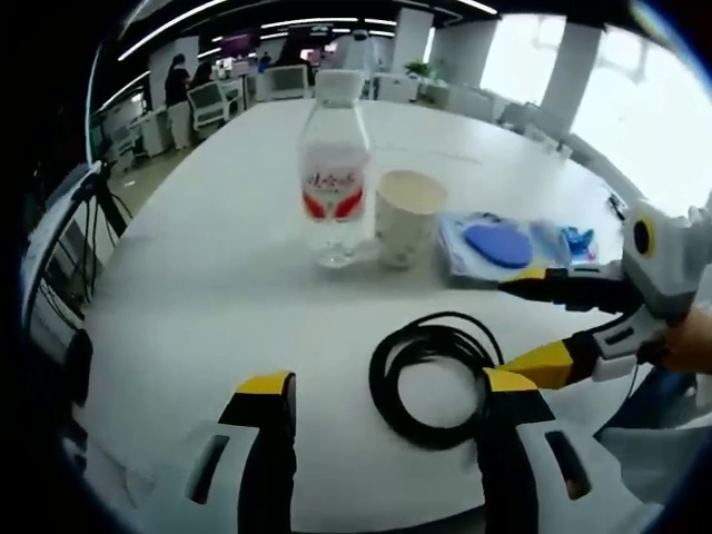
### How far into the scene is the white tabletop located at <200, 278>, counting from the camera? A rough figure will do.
20 cm

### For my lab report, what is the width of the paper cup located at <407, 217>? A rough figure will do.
5 cm

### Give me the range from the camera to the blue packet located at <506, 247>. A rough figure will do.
27 cm

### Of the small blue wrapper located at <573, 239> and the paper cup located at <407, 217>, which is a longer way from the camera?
the small blue wrapper

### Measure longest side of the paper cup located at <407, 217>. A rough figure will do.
10 cm

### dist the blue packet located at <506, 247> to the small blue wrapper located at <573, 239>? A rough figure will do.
17 cm

